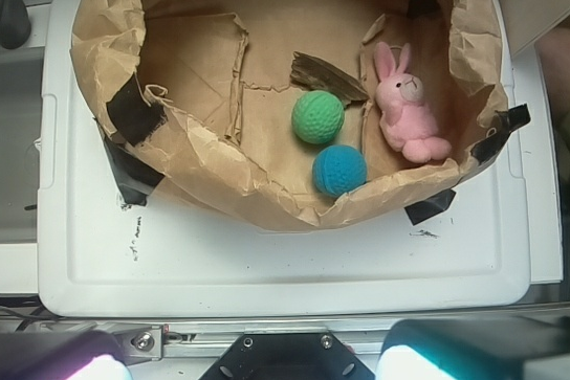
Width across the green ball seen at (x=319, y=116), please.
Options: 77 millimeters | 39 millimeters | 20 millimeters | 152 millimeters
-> 39 millimeters
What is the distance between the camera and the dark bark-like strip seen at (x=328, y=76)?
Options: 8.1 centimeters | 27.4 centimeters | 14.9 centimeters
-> 27.4 centimeters
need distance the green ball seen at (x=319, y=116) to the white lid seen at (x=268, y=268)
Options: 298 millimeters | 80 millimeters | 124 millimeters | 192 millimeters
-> 124 millimeters
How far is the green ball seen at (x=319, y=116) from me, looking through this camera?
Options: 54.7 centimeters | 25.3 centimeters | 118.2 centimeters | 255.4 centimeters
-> 25.3 centimeters
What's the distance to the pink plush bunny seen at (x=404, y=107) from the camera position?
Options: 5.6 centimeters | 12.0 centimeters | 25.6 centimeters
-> 25.6 centimeters
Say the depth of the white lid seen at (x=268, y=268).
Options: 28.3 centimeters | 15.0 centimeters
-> 28.3 centimeters
